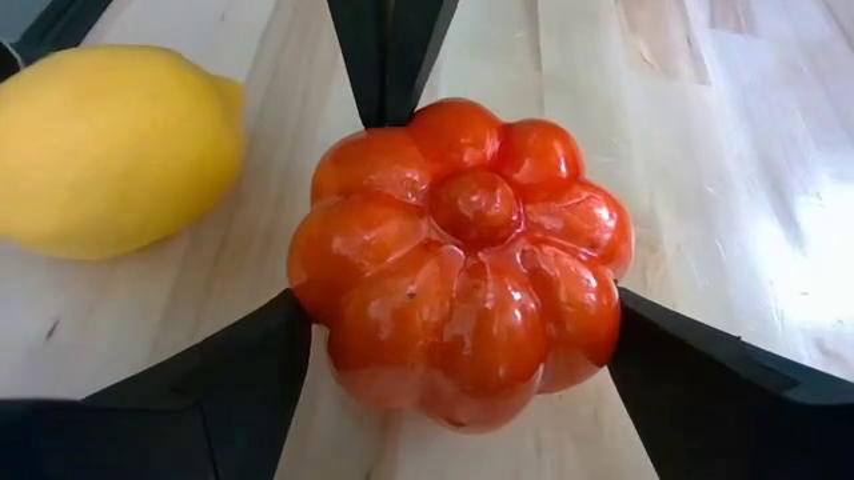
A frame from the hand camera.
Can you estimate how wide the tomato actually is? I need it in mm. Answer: My estimate is 64 millimetres.
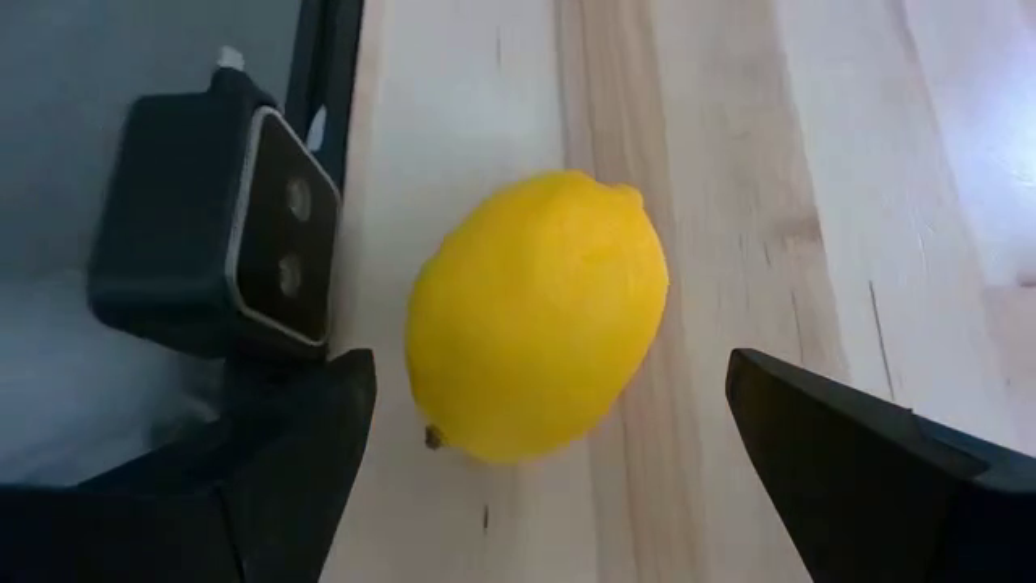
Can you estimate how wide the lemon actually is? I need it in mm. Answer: My estimate is 45 millimetres.
